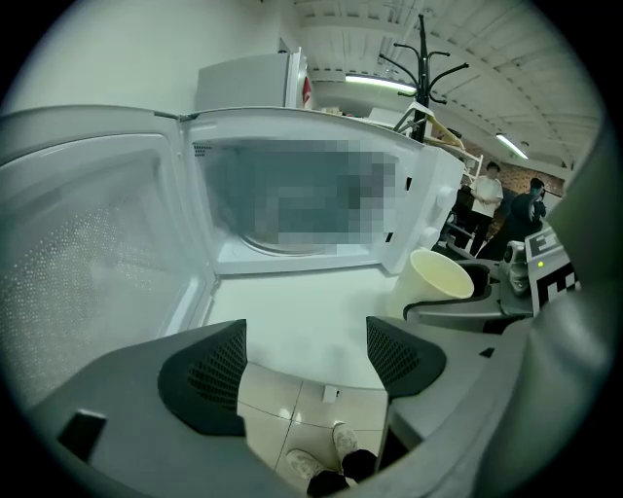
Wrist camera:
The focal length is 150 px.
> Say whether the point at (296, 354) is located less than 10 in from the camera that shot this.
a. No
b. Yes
b.
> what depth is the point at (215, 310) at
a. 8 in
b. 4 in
a.
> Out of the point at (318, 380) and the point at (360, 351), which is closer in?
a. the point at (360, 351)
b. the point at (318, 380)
b.
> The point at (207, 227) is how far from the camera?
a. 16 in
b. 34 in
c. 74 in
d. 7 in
d.
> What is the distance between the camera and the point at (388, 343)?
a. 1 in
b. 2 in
b.
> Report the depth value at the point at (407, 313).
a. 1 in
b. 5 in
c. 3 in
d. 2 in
b.
